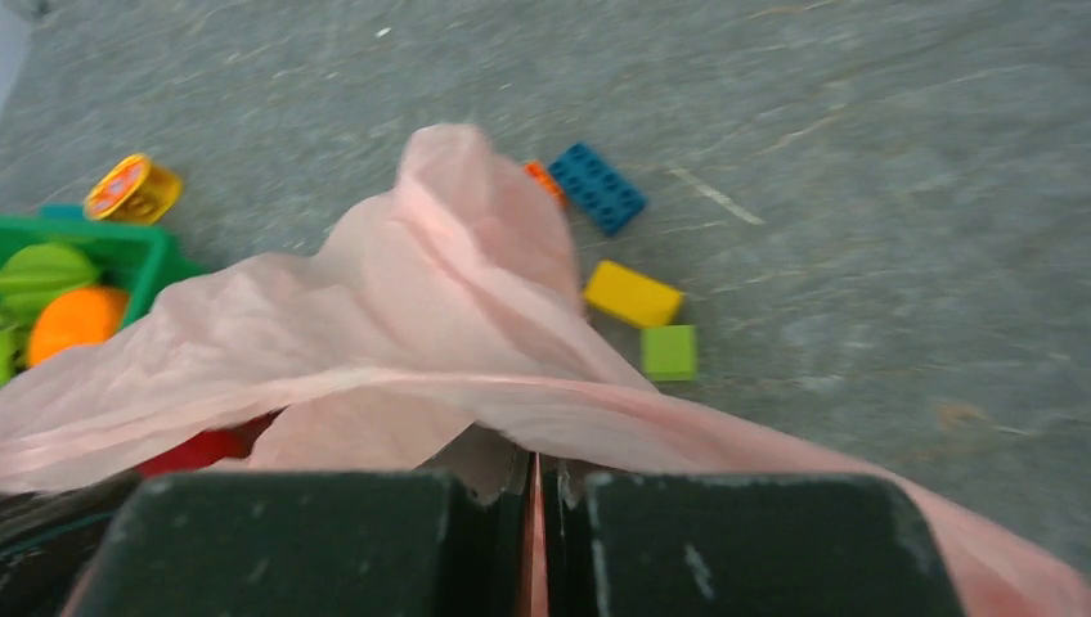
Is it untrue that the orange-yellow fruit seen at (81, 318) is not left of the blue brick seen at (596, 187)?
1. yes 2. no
1

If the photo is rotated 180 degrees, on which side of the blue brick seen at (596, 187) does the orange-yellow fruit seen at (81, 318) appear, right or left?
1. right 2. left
1

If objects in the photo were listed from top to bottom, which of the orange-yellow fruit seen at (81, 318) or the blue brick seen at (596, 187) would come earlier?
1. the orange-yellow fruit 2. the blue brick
2

